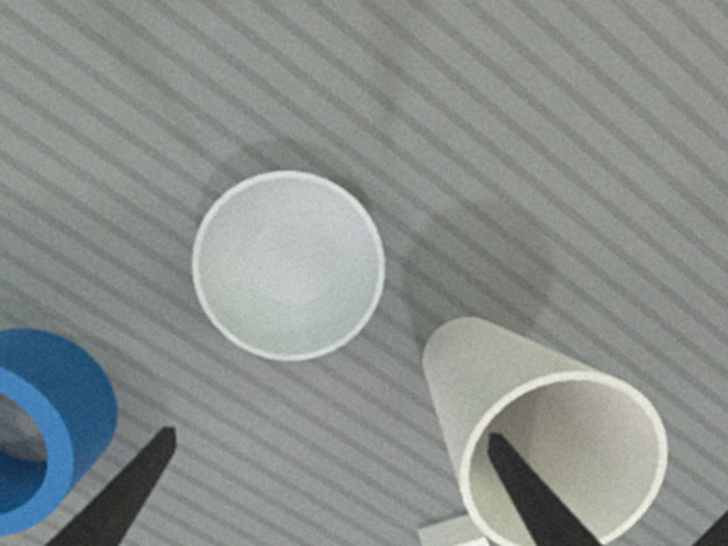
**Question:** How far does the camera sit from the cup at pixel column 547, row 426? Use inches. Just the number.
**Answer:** 8.6

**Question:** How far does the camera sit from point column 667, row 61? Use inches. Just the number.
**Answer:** 9.7

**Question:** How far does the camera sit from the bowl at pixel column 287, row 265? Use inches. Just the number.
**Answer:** 9.5

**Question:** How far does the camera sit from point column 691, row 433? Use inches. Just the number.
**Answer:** 11.4

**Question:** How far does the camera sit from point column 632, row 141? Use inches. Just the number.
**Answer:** 10.0

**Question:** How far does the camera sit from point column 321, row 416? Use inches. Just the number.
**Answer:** 10.4

